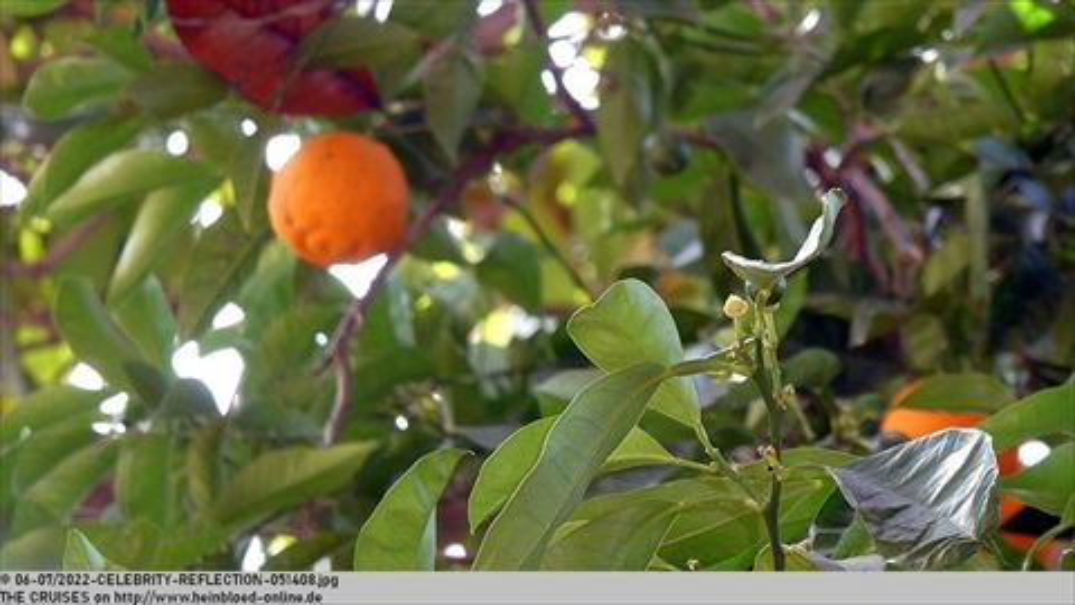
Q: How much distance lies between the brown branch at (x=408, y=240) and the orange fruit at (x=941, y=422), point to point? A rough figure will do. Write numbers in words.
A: one foot
